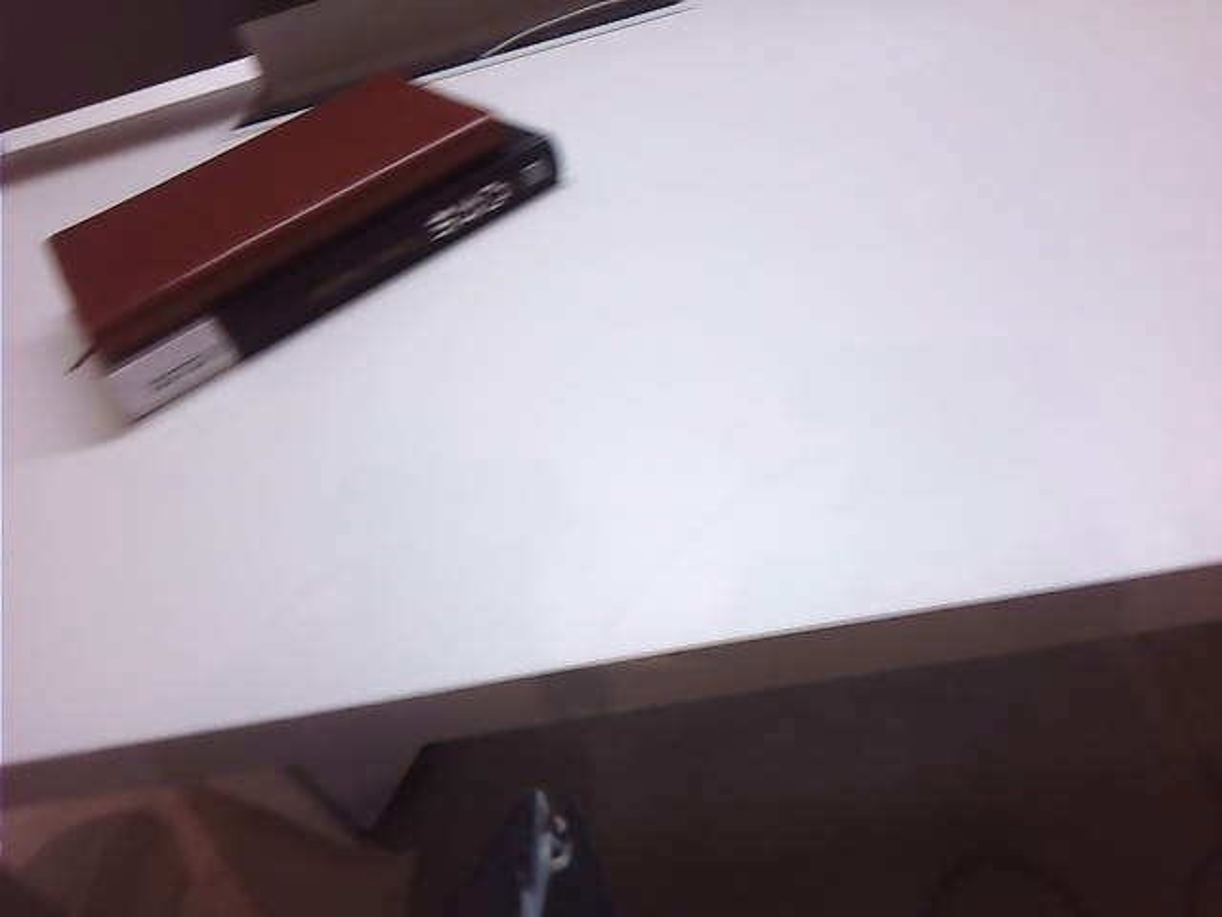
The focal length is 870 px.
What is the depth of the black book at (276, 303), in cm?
42.2
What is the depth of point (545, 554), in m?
0.274
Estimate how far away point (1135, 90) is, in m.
0.386
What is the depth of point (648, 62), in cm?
57.5
